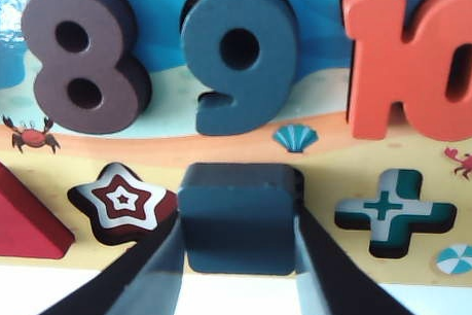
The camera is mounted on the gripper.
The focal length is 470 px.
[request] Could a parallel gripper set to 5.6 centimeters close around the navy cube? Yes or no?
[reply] yes
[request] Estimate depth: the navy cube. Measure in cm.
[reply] approx. 12.0 centimeters
